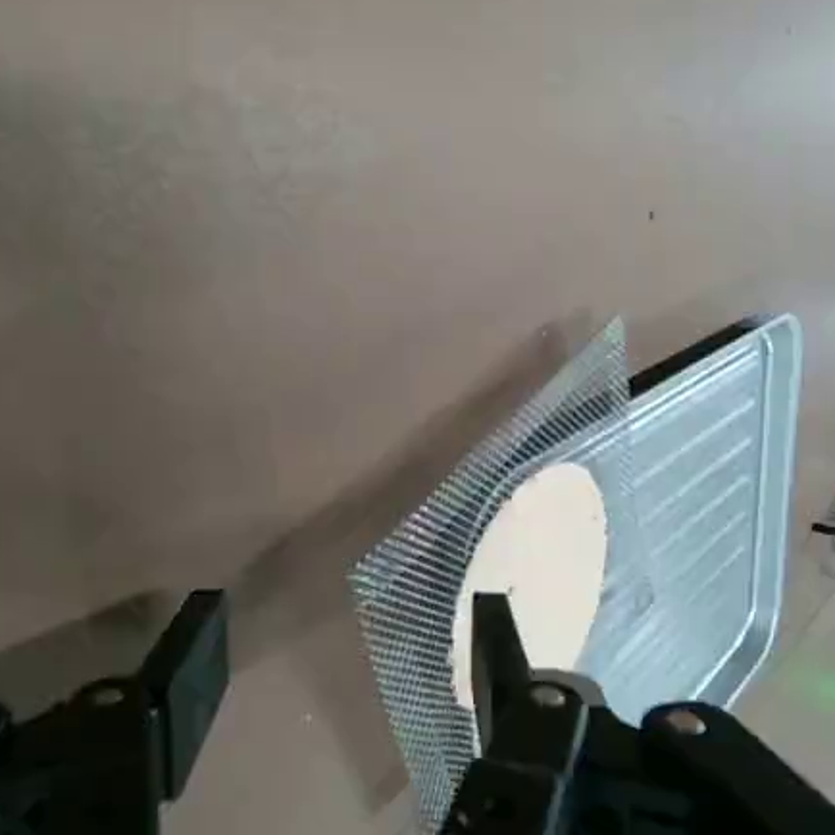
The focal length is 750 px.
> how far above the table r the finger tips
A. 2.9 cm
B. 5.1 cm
A.
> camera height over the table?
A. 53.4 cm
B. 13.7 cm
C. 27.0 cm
B.
